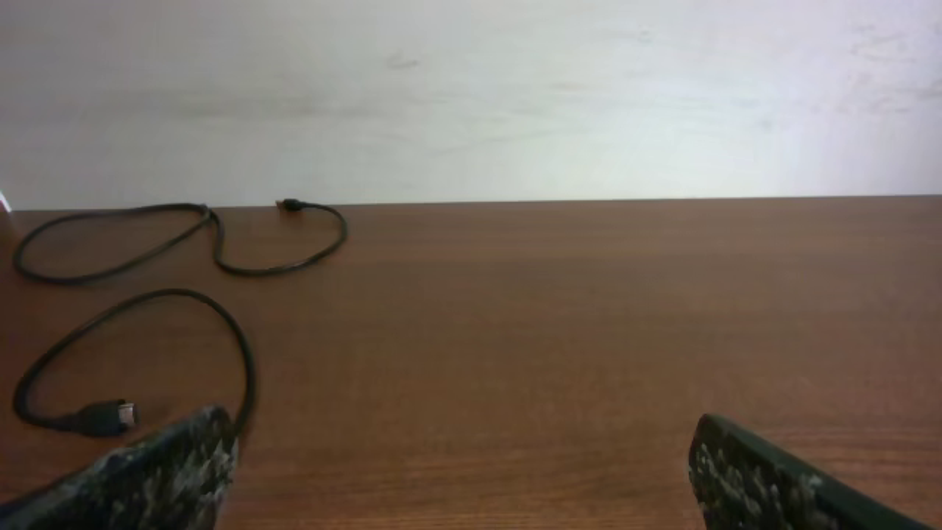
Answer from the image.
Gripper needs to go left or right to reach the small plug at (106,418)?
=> Left.
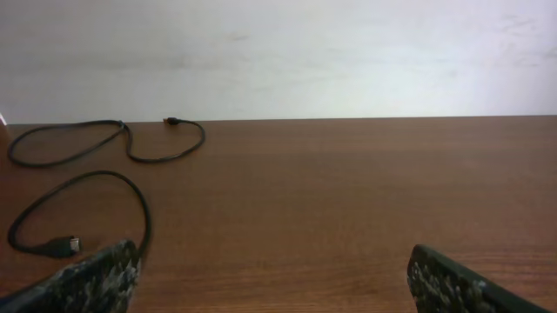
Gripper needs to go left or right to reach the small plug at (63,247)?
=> Left.
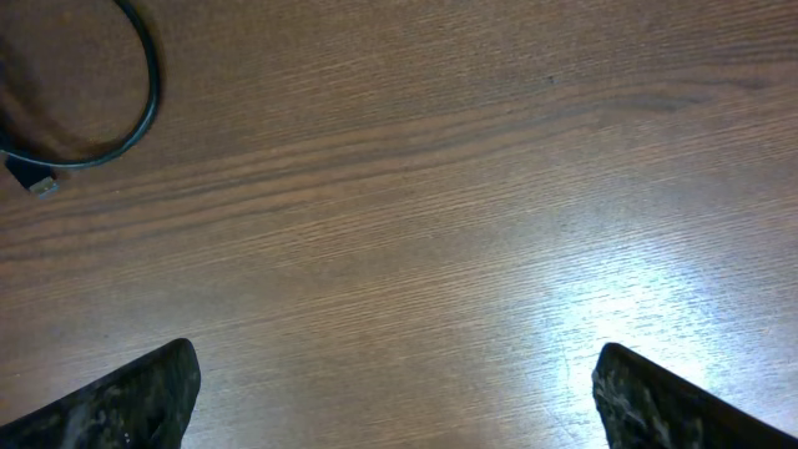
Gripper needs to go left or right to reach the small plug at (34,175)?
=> Left.
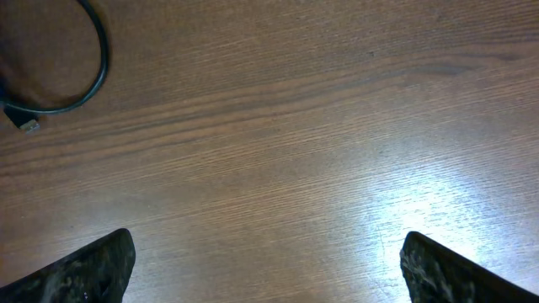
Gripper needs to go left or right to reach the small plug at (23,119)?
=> Left.
